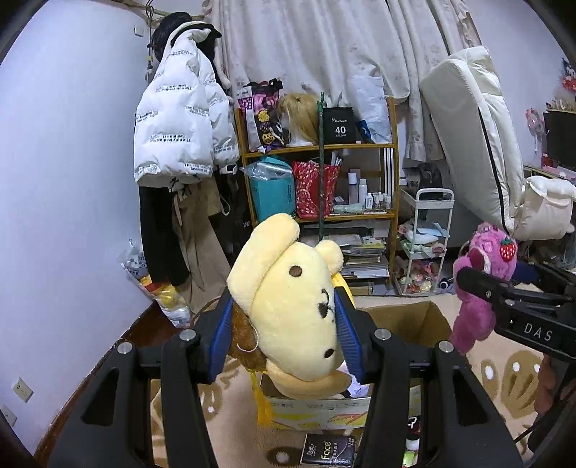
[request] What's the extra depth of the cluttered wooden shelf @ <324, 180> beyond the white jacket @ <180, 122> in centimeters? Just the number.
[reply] 33.2
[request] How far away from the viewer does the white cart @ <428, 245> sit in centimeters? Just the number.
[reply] 83.4
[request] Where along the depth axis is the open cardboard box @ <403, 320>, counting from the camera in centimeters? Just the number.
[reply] 29.5
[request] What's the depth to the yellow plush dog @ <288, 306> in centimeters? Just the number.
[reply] 9.2
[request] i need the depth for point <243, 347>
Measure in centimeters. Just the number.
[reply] 9.8
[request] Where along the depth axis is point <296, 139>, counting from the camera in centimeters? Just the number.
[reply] 96.0
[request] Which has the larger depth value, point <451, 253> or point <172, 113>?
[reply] point <451, 253>
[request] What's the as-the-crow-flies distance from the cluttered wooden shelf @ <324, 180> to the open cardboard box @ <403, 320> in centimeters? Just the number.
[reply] 73.4
